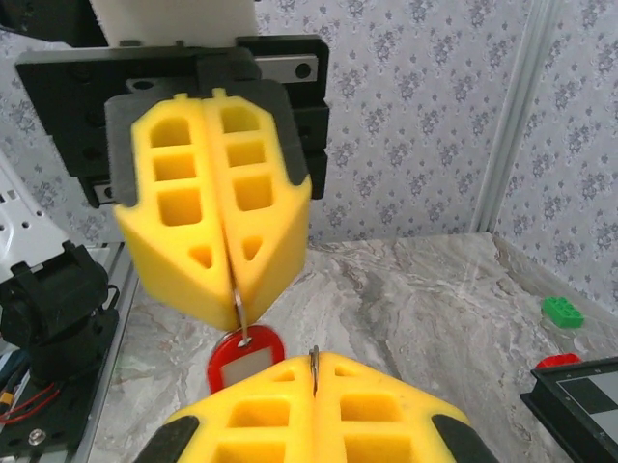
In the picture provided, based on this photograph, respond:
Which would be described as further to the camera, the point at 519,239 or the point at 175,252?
the point at 519,239

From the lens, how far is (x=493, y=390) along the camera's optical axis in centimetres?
43.7

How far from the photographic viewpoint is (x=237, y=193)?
0.331 feet

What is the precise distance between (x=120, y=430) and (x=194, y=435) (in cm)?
38.7

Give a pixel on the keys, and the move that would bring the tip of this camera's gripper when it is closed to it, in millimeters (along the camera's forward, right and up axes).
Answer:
(246, 359), offset (4, -18, 2)

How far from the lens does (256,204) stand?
0.105m

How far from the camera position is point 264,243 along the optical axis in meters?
0.093

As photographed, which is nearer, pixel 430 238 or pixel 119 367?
pixel 119 367

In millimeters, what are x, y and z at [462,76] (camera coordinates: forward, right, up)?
(716, 290, 297)

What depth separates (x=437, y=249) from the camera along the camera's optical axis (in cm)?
74.1

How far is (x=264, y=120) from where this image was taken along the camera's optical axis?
0.110 m

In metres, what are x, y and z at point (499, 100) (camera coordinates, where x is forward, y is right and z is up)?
(0.756, 0.383, 0.265)

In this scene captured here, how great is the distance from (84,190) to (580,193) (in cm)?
75.5

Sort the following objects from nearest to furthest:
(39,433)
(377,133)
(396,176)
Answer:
(39,433), (377,133), (396,176)

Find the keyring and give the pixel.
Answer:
[245, 334]

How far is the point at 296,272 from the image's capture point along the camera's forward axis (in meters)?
0.115

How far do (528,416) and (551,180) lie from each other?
47.6cm

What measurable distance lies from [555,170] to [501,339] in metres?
0.373

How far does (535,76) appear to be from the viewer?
0.719 meters
